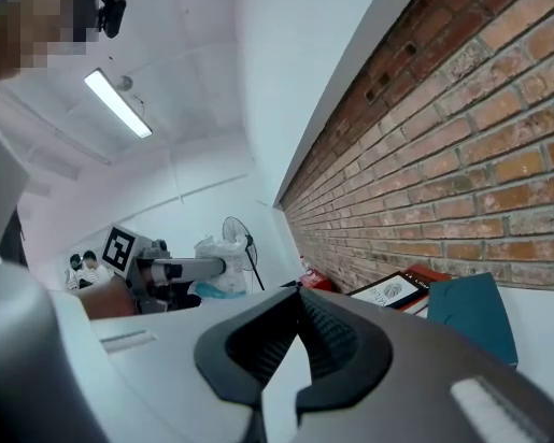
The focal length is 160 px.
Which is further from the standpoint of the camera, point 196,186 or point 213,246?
point 196,186

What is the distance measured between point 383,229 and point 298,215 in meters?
1.299

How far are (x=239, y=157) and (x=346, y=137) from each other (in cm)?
264.3

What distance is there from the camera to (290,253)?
2788 mm

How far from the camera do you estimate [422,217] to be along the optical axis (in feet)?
1.227

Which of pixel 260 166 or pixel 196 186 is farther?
pixel 196 186

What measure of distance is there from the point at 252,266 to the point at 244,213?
0.947m

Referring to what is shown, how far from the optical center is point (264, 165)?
200.7cm

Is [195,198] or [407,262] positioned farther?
[195,198]

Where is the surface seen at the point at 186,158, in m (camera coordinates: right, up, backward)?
(-1.716, 1.141, -2.763)

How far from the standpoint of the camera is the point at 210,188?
2786 millimetres

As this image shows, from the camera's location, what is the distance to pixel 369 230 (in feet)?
2.181

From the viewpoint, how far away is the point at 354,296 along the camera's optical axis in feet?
1.496

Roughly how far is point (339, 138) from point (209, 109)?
2582 millimetres

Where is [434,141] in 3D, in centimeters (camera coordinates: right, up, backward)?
(38.0, 19.4, -25.9)

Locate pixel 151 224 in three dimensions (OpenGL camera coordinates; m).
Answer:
(-2.283, -0.078, -2.627)

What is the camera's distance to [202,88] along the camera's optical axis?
181.2 centimetres

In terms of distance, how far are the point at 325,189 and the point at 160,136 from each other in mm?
3103

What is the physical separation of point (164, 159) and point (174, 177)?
1.539ft

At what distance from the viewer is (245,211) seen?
2834mm

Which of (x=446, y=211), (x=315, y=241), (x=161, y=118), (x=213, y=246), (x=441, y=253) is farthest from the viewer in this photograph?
(x=161, y=118)

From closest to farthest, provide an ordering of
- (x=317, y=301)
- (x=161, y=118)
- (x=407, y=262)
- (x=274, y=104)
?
1. (x=317, y=301)
2. (x=407, y=262)
3. (x=274, y=104)
4. (x=161, y=118)

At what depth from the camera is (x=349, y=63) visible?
29.6cm
